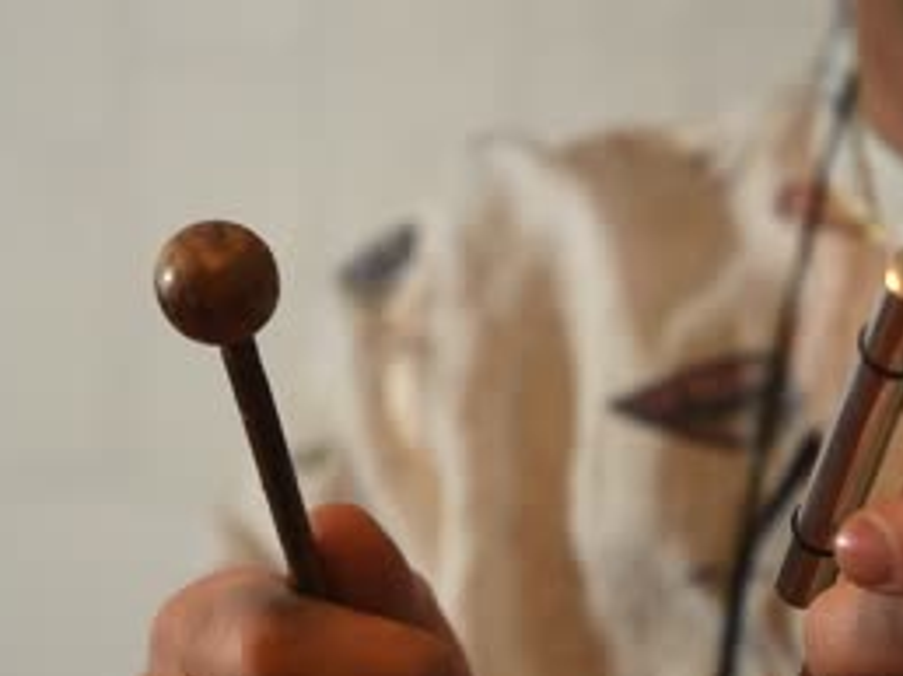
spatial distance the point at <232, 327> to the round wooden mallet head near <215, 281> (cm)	1.1
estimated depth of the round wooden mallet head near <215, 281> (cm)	52.3
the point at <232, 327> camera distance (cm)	52.9
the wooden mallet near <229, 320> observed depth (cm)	52.7
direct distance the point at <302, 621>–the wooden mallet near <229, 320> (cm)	11.1
